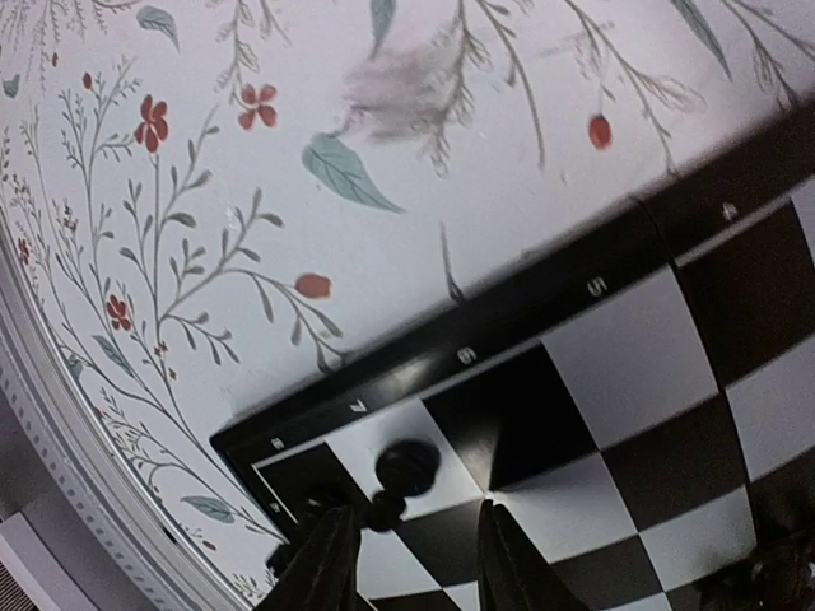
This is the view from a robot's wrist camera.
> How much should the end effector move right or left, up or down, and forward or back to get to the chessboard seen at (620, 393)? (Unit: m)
0.045 m to the right / 0.032 m up / 0.007 m forward.
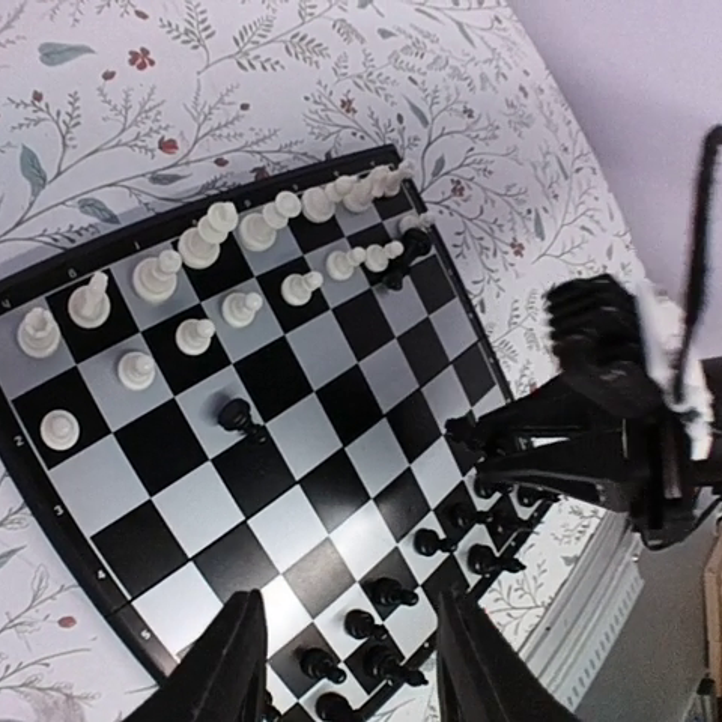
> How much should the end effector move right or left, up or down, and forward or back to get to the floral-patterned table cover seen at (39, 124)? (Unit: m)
0.155 m to the left / 0.102 m up / 0.171 m forward.
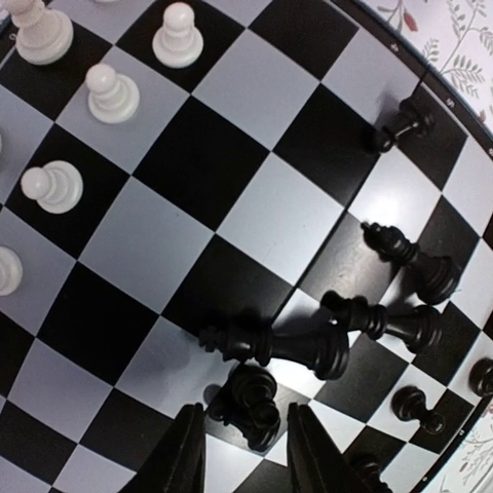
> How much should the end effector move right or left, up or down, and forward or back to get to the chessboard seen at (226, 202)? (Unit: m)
0.007 m to the left / 0.051 m up / 0.040 m forward.
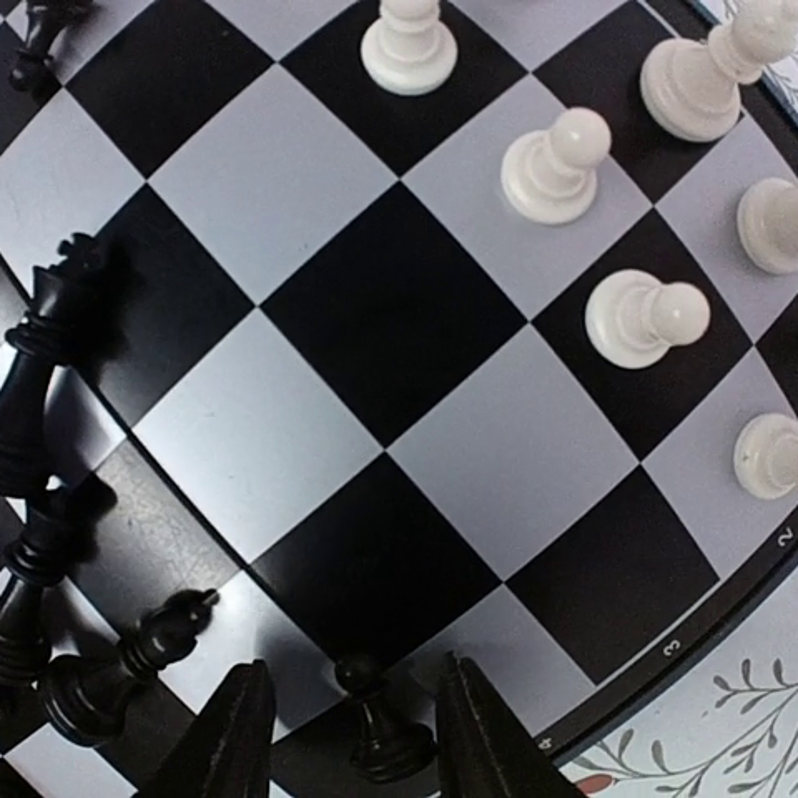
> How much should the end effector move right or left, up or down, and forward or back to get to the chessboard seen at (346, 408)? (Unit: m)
0.001 m to the left / 0.046 m up / 0.020 m forward.
